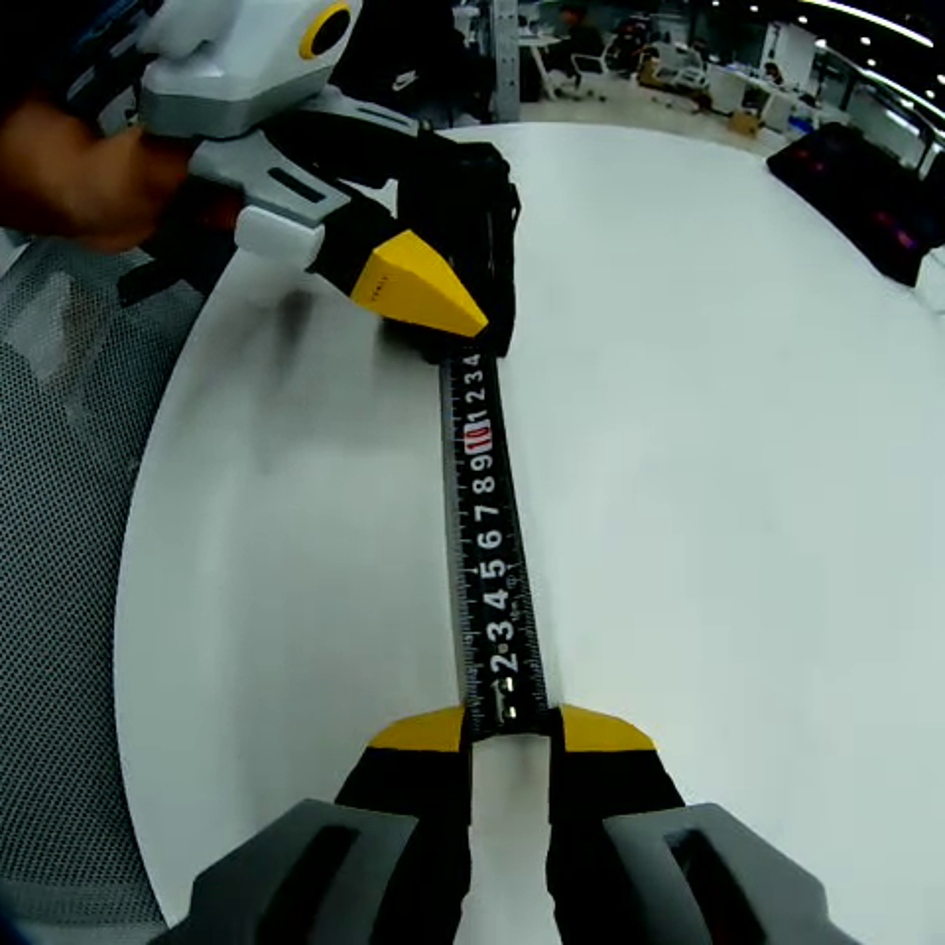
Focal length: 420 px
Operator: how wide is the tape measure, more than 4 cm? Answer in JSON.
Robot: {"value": false}
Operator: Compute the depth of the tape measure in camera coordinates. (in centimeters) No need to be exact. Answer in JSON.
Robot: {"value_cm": 11}
